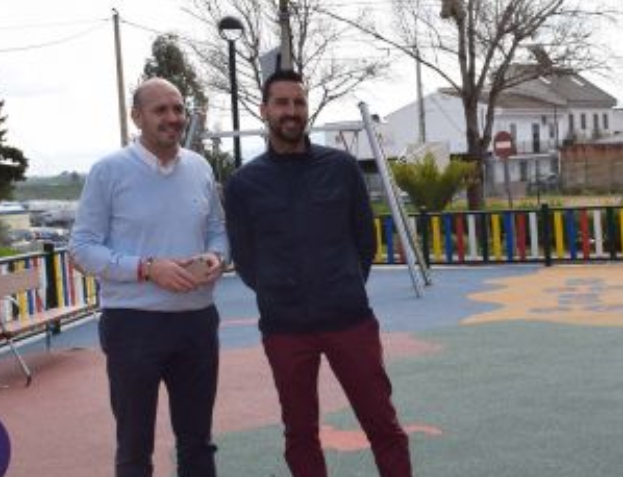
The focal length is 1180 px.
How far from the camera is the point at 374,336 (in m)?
4.49

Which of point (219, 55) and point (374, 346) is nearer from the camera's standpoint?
point (374, 346)

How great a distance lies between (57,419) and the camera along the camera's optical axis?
7.84m

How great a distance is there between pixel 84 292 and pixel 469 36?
18.6 m

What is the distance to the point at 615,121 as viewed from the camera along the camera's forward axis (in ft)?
259

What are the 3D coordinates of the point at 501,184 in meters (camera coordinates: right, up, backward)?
(10.32, 2.96, -64.20)

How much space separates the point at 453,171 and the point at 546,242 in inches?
285

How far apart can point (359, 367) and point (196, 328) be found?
24.9 inches

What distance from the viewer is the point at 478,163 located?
1208 inches

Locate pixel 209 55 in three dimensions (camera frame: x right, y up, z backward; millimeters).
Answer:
(-3274, 5894, -37897)

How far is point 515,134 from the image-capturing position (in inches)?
2716

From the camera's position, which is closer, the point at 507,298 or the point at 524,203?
the point at 507,298

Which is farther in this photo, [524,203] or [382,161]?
[524,203]

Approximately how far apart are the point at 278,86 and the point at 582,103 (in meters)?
73.7

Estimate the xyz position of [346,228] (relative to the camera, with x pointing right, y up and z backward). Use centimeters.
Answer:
(14, 4, -450)

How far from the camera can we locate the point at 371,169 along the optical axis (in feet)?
73.6

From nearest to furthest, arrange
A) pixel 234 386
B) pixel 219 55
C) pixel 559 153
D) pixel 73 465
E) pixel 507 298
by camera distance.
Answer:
pixel 73 465 < pixel 234 386 < pixel 507 298 < pixel 219 55 < pixel 559 153

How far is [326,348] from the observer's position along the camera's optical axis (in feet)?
14.7

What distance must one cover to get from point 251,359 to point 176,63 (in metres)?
31.5

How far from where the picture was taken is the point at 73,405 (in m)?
8.33

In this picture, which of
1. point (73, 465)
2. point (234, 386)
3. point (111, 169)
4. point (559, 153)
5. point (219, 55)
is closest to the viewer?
point (111, 169)

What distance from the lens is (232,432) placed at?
7129 millimetres

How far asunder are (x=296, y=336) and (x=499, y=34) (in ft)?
86.4
